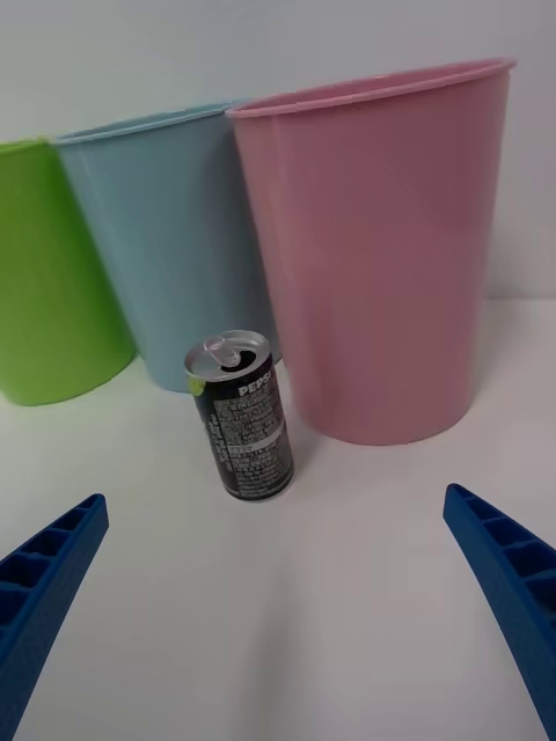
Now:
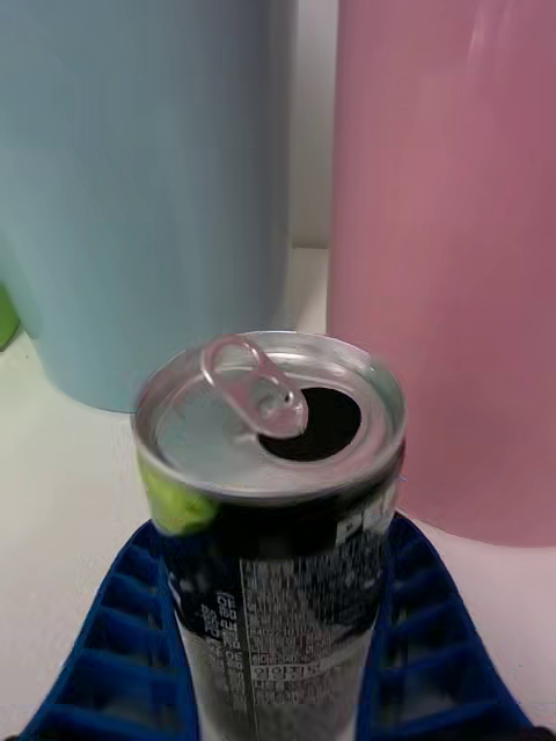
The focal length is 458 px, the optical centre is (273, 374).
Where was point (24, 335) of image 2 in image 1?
[139, 357]
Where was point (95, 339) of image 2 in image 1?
[171, 352]
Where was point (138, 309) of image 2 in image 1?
[191, 335]
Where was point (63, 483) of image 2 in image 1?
[153, 424]
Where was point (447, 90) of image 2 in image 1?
[273, 245]
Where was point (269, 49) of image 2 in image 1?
[244, 214]
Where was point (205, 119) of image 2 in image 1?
[215, 247]
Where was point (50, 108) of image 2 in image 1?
[151, 251]
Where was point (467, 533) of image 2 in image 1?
[347, 440]
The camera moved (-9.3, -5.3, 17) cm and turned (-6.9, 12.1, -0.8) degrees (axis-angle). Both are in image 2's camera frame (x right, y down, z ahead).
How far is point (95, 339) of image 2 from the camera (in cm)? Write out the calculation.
Match in image 1: (171, 352)
Lens distortion: small
Corrected for the turn = (171, 352) rotated by (6.9, -12.1, 0.8) degrees = (61, 290)
Disparity in y = 290 - 339 = -49 px
Pixels from centre = 290 - 374 = -84 px
Depth = (focal length · move down - pixels from centre · move ahead) / disparity = (458 · (-5.3) - (-84) · 17) / (-49) = (-2427.4 - (-1428)) / (-49) = -999.4 / (-49) = 20.4 cm
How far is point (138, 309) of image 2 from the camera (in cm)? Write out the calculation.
Match in image 1: (191, 335)
Lens distortion: small
Corrected for the turn = (191, 335) rotated by (6.9, -12.1, 0.8) degrees = (84, 272)
Disparity in x = 84 - 138 = -54 px
Pixels from centre = 84 - 273 = -189 px
Depth = (focal length · move right - pixels from centre · move ahead) / disparity = (458 · (-9.3) - (-189) · 17) / (-54) = (-4259.4 - (-3213)) / (-54) = -1046.4 / (-54) = 19.4 cm
